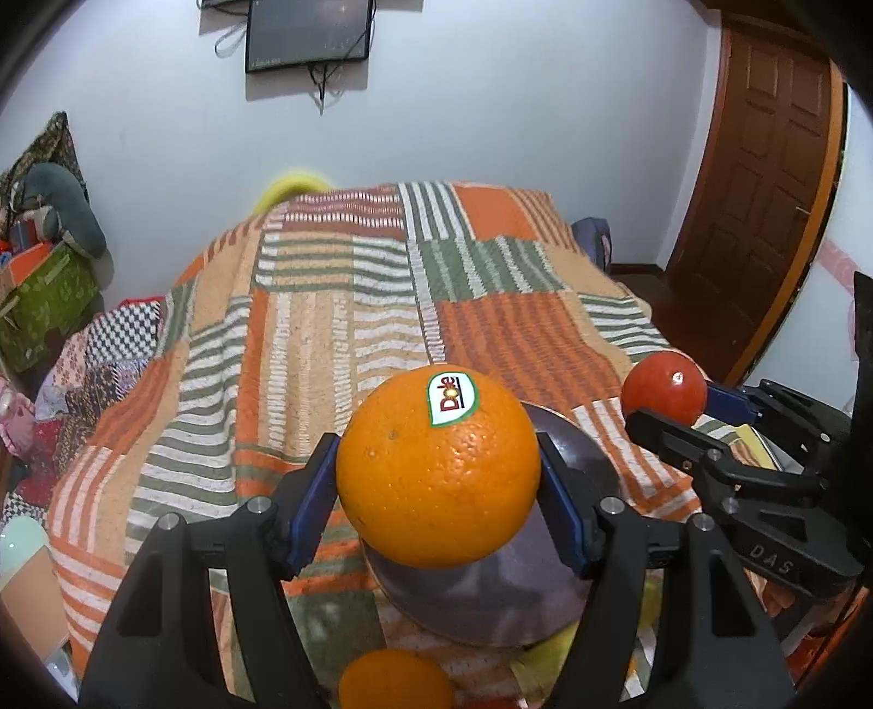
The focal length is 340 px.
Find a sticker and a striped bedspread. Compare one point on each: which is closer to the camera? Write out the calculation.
Sticker: at (453, 397), depth: about 9.2 cm
Striped bedspread: at (328, 294), depth: about 35.9 cm
Depths: 9.2 < 35.9
Closer: sticker
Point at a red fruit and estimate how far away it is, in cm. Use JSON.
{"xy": [665, 382], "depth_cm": 12.5}
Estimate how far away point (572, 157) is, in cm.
122.7
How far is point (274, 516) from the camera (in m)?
0.067
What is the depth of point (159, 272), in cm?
98.1
